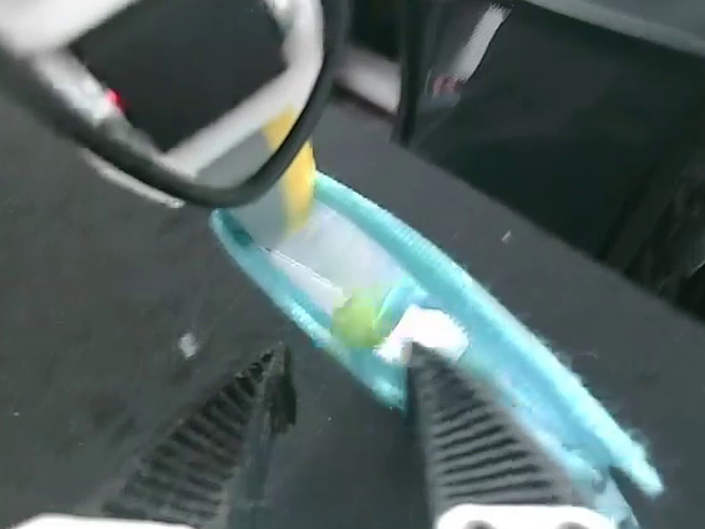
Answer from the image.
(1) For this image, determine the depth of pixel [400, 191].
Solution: ~44.1 cm
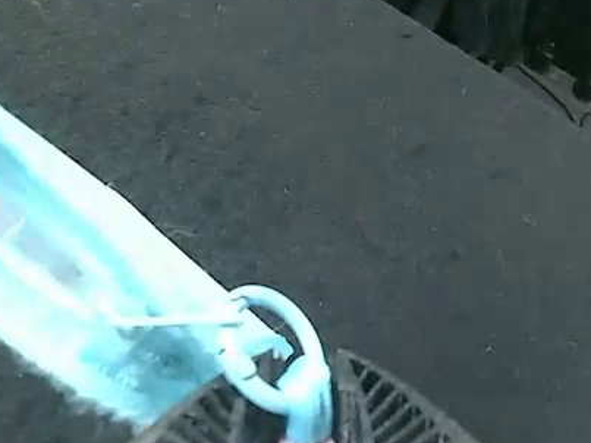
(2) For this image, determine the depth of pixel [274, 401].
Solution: ~12.0 cm
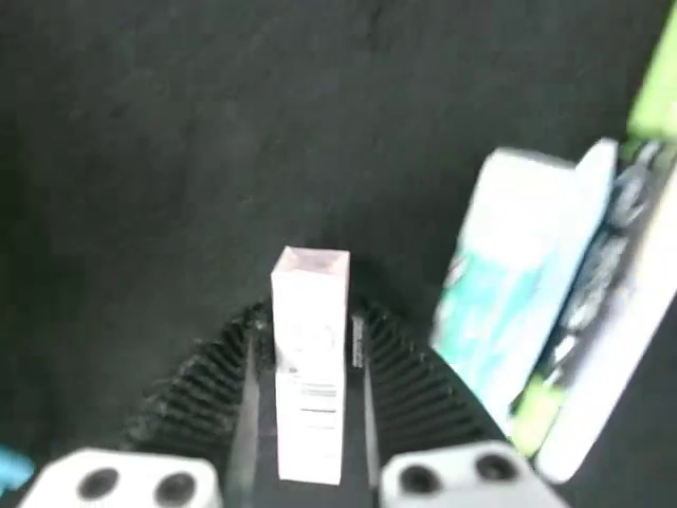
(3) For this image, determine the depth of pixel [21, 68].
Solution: ~11.2 cm
